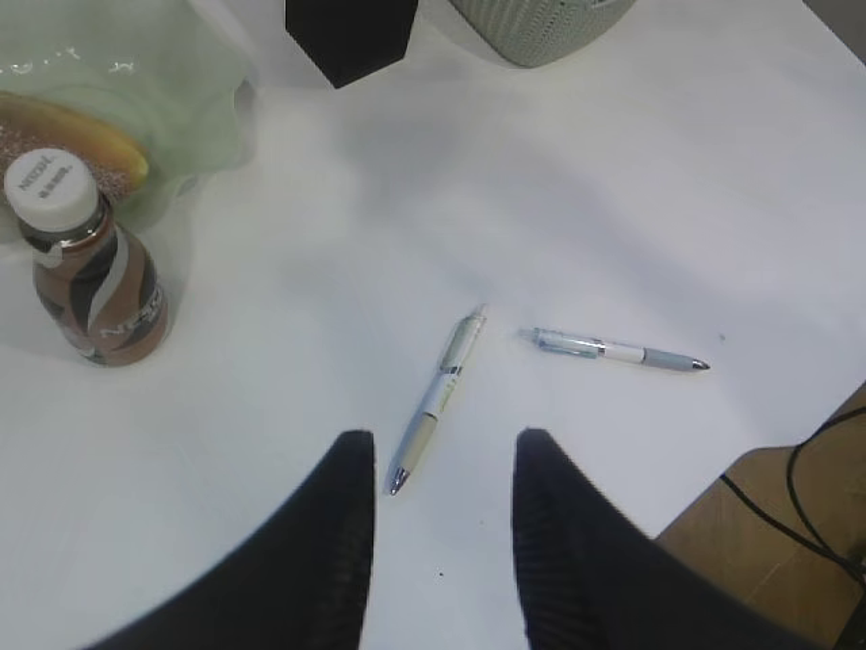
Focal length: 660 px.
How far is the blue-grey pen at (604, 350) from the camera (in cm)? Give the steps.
Real size ~ 14.5 cm
Endpoints: (522, 335), (708, 369)
Size in the image = sqrt((708 - 522)**2 + (369 - 335)**2) = 189 px
Depth = focal length * real size / size in the image = 660 * 14.5 / 189 = 50.6 cm
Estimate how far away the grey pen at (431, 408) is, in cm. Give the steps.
Real size ~ 14.5 cm
Endpoints: (392, 495), (478, 308)
Size in the image = sqrt((478 - 392)**2 + (495 - 308)**2) = 206 px
Depth = focal length * real size / size in the image = 660 * 14.5 / 206 = 46.5 cm
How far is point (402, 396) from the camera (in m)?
0.44
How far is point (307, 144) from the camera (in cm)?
50.6
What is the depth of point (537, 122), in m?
0.57
